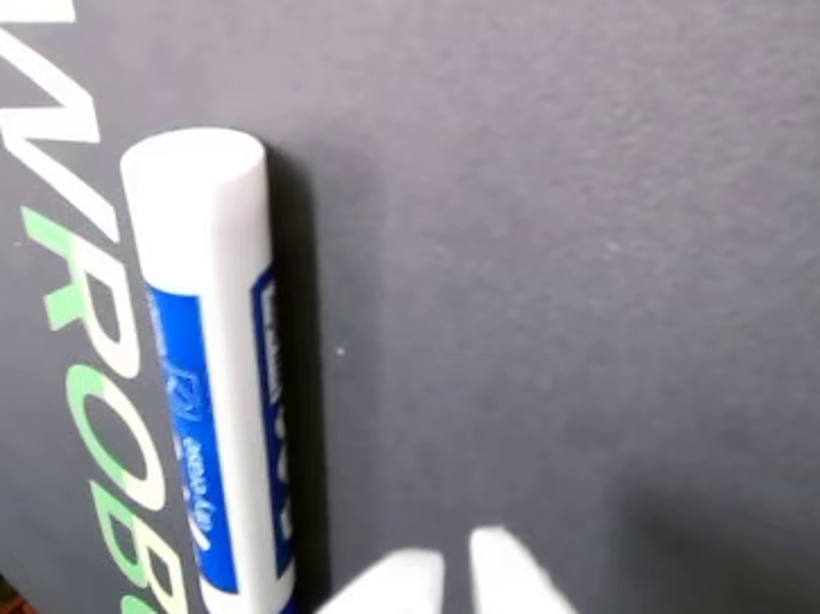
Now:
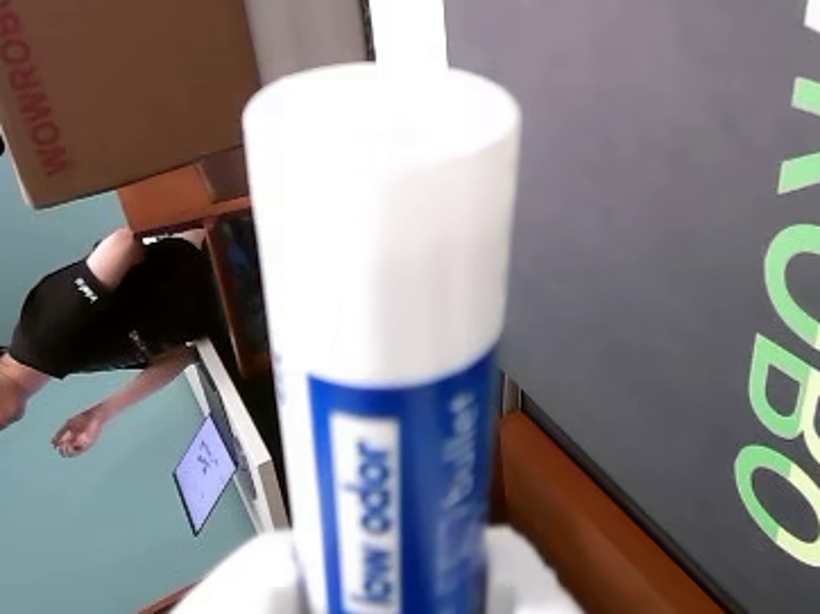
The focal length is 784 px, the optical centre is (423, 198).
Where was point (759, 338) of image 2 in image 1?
[93, 484]
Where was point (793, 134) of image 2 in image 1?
[40, 267]
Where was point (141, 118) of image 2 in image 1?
out of view
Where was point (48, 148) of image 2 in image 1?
out of view
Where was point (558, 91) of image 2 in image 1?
out of view
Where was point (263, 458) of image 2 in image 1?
out of view
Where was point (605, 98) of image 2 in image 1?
out of view
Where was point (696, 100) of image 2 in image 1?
out of view
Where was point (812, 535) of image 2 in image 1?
out of view
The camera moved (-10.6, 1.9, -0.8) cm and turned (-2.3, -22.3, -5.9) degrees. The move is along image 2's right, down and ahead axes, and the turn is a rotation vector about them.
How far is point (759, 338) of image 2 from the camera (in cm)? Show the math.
In image 1: (93, 484)
Lens distortion: small
Corrected for the turn = (93, 484) rotated by (2.3, 22.3, 5.9) degrees = (394, 409)
Parallax in x = 394 - 759 = -365 px
Pixels from centre = 394 - 423 = -29 px
Depth = (focal length × move right - pixels from centre × move ahead) / parallax = (784 × (-10.6) - (-29) × (-0.8)) / (-365) = (-8310.4 - 23.2) / (-365) = -8333.6 / (-365) = 22.8 cm
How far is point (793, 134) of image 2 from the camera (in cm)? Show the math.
In image 1: (40, 267)
Lens distortion: small
Corrected for the turn = (40, 267) rotated by (2.3, 22.3, 5.9) degrees = (369, 209)
Parallax in x = 369 - 793 = -424 px
Pixels from centre = 369 - 423 = -54 px
Depth = (focal length × move right - pixels from centre × move ahead) / parallax = (784 × (-10.6) - (-54) × (-0.8)) / (-424) = (-8310.4 - 43.2) / (-424) = -8353.6 / (-424) = 19.7 cm
